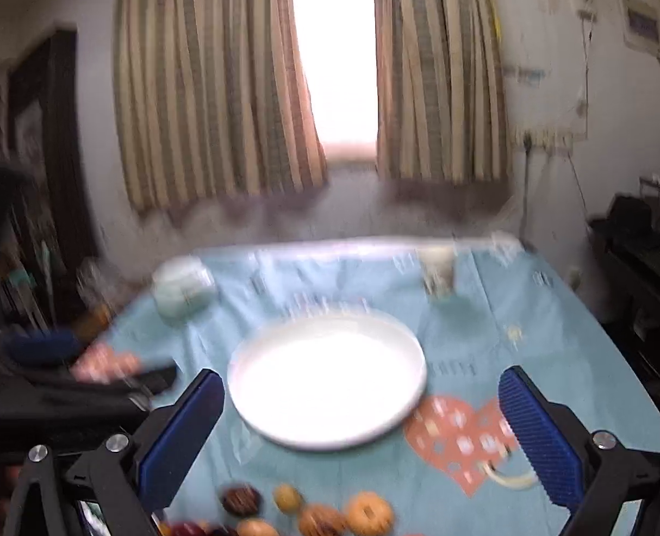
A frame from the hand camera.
1. How far does the camera sit from the point at column 366, row 173?
46.5 inches
2. How far back from the lens is the point at column 386, row 161?
41.0 inches
3. which is deeper the point at column 102, row 160 or the point at column 543, row 115
The point at column 102, row 160
4. Tell me if the point at column 306, row 36 is nearer to the camera than 28 inches.
No
5. Please estimate how far the point at column 543, row 115 lies from the point at column 331, row 89.
31.0 inches
6. Is the point at column 405, row 126 less than 80 inches out from the lens?
Yes
7. What's the depth to the point at column 331, row 89?
42.0 inches
